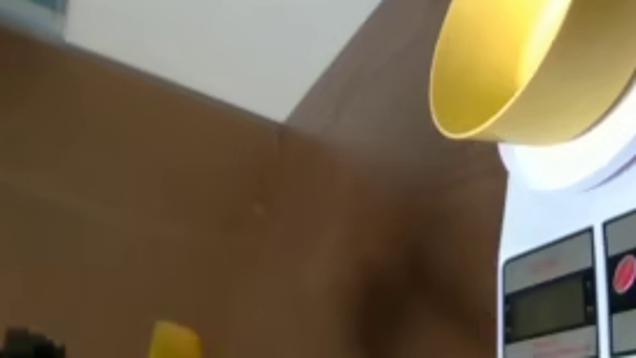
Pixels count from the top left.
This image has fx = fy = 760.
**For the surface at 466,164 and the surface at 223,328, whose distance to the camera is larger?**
The surface at 223,328.

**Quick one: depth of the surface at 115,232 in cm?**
104.6 centimeters.

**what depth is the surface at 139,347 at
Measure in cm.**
100.5 centimeters.

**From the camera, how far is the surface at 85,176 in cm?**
105.9 centimeters.

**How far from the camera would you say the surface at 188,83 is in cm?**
114.5 centimeters.

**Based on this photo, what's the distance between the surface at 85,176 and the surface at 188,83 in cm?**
20.9 centimeters.

